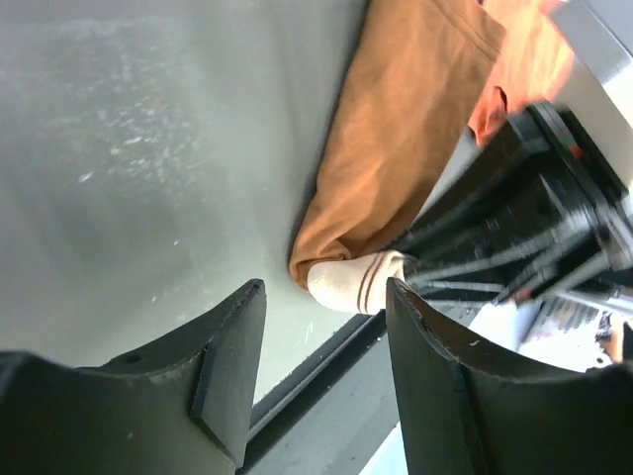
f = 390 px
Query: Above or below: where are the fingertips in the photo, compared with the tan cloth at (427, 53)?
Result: Below.
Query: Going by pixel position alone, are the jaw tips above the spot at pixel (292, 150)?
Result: No.
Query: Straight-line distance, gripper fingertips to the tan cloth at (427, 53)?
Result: 13.0 cm.
